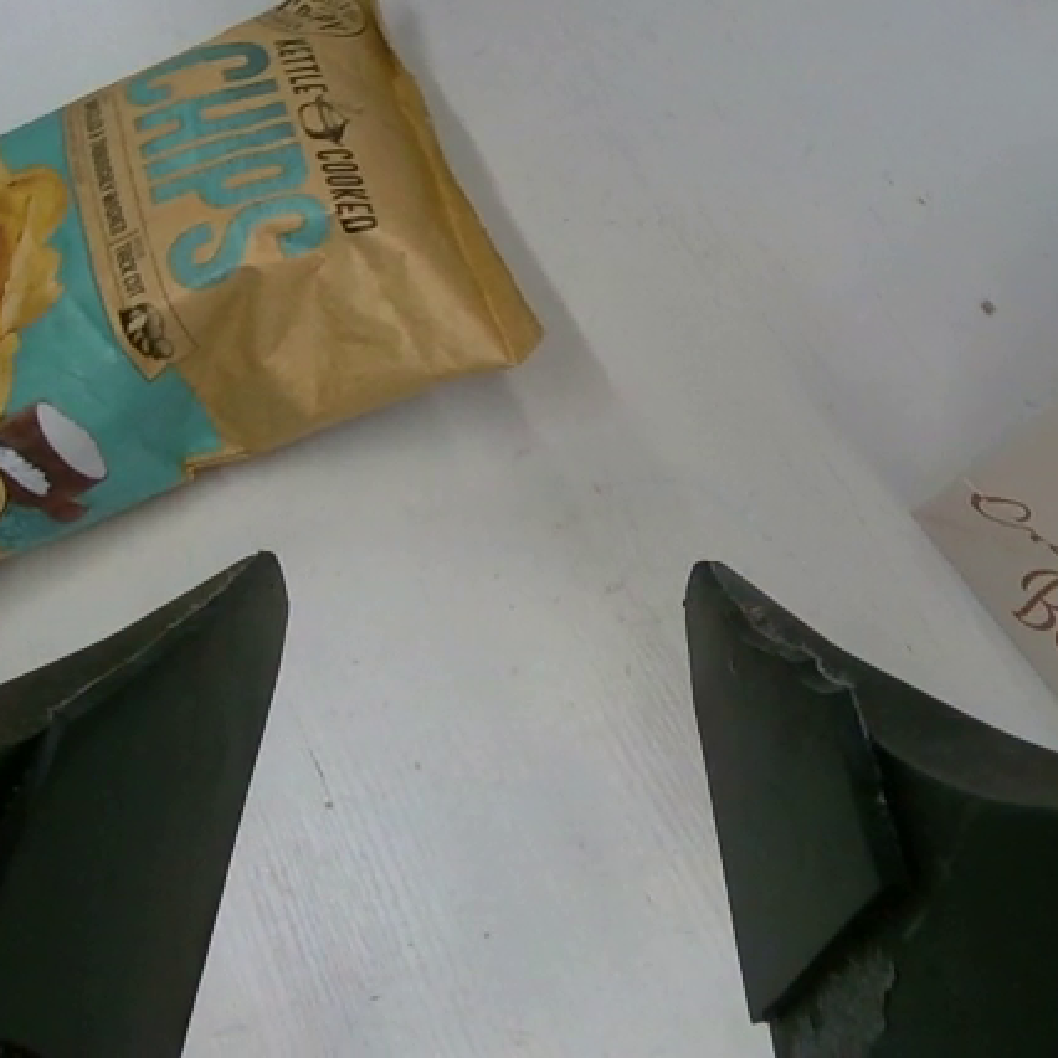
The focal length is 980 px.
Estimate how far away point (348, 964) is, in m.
0.340
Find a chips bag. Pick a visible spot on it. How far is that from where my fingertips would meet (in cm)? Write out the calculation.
Where the fingertips would meet: pixel (483, 585), depth ≈ 14.9 cm
Chips bag: pixel (222, 257), depth ≈ 31.6 cm
Forward = object depth - fingertip depth = 31.6 - 14.9 = 16.7 cm
Right of the fingertips ≈ -9.2 cm
Down from the fingertips ≈ -8.8 cm
Distance = √(forward² + right² + down²) = √(16.7² + (-9.2)² + (-8.8)²) = 21.0 cm
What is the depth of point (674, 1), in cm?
45.6
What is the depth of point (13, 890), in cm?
7.2
